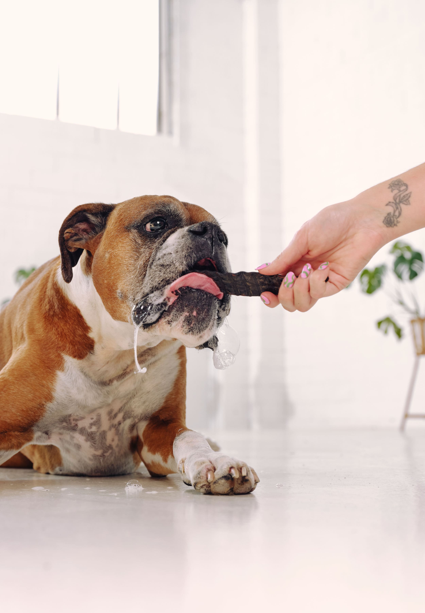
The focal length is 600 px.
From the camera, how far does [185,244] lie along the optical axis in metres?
1.60

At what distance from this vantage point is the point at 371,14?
671 cm

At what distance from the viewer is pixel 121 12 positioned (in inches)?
297

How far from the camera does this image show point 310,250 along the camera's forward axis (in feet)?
5.52

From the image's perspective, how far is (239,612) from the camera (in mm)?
591

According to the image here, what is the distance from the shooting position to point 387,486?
4.83ft

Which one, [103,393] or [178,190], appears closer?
[103,393]

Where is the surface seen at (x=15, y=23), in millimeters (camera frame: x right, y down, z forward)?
(-2309, -3312, 6992)

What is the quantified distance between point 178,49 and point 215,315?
7279 mm

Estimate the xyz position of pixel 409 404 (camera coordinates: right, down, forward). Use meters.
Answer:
(1.78, 0.88, 5.40)

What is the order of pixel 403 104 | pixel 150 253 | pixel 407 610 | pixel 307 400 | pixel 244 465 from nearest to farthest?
1. pixel 407 610
2. pixel 244 465
3. pixel 150 253
4. pixel 403 104
5. pixel 307 400

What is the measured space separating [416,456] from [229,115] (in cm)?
666

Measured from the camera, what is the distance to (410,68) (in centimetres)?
614

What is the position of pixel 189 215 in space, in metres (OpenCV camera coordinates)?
(-0.07, -0.27, 1.81)

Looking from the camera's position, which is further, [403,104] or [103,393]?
[403,104]

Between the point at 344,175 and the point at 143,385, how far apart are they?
19.6ft

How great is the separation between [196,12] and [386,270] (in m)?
4.86

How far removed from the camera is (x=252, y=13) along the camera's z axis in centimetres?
834

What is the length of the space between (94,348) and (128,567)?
3.26 feet

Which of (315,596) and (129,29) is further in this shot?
(129,29)

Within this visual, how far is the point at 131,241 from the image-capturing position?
5.56 ft

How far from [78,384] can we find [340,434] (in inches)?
148

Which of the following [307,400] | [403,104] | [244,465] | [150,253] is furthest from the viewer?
[307,400]
